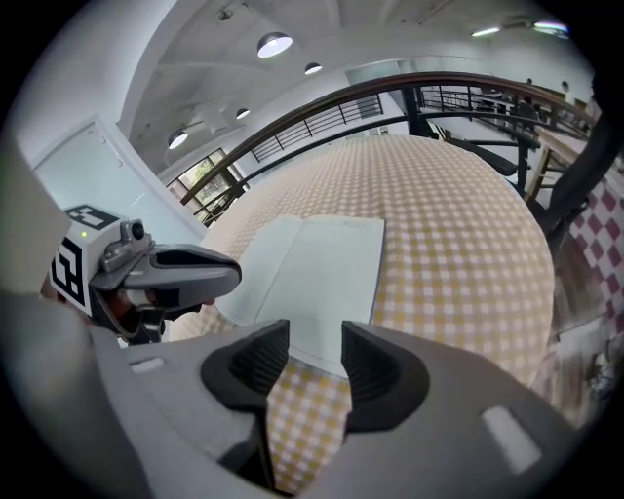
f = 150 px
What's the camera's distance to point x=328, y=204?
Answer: Depth: 313 millimeters.
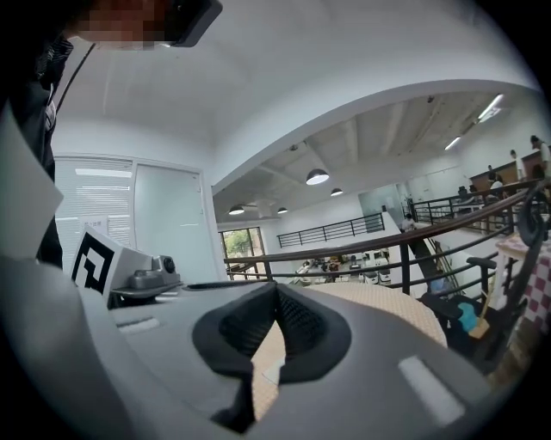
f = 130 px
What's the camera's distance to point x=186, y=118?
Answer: Depth: 1732 millimeters.
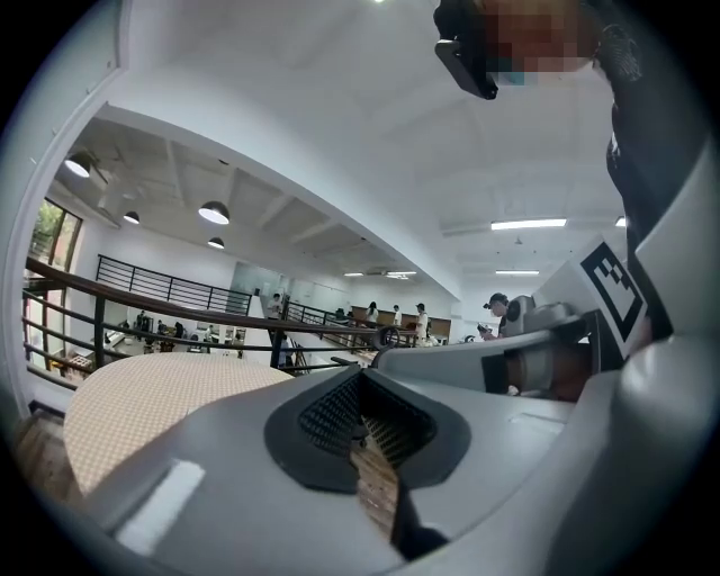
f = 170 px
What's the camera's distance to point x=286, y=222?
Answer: Depth: 5582 millimeters.
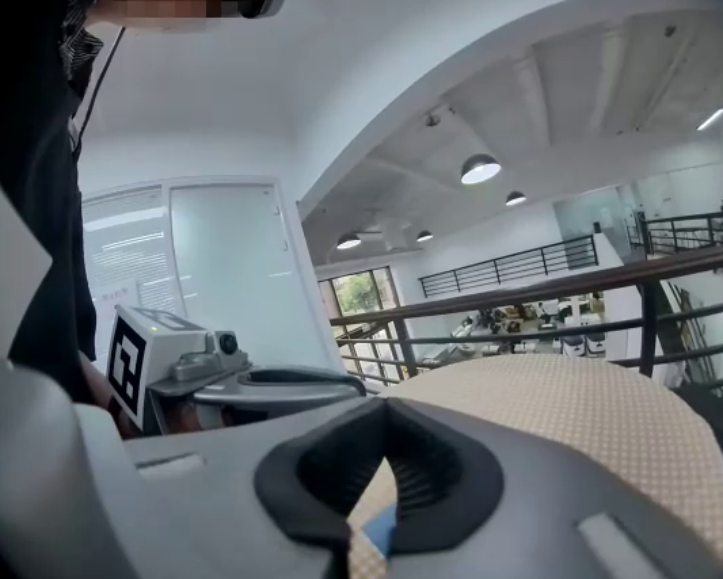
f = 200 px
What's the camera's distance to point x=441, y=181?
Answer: Depth: 5240 millimeters.
